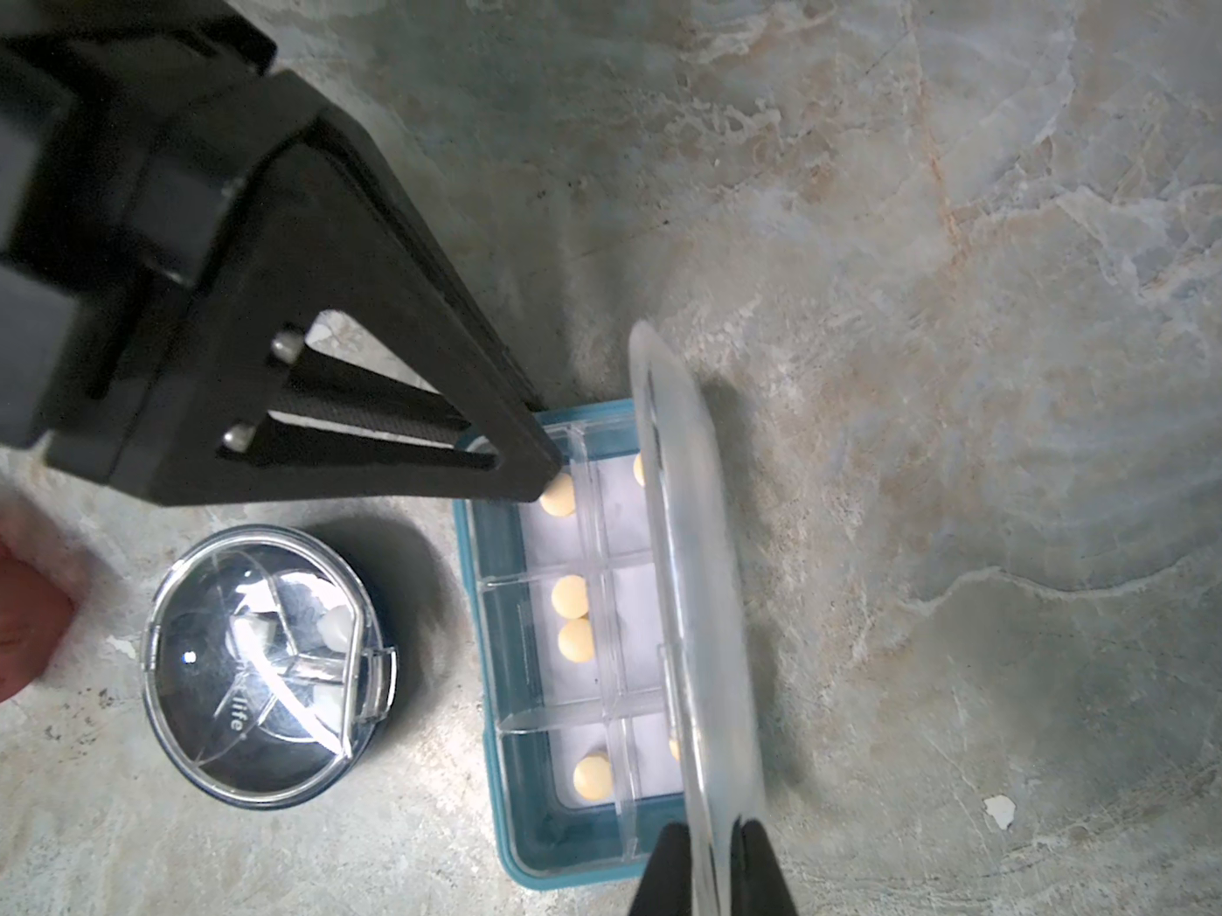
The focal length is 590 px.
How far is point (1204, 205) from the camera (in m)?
0.160
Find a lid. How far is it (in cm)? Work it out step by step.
Position in the image: (271, 664)
Opposite edges: (180, 557), (342, 772)
Span in pixels = sqrt((342 - 180)^2 + (772 - 557)^2) = 269 px
Physical span ≈ 7.7 cm
Distance = focal length * physical span / span in pixels = 590 * 7.7 / 269 = 16.9 cm
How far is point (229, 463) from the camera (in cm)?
10.5
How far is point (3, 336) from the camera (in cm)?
7.3
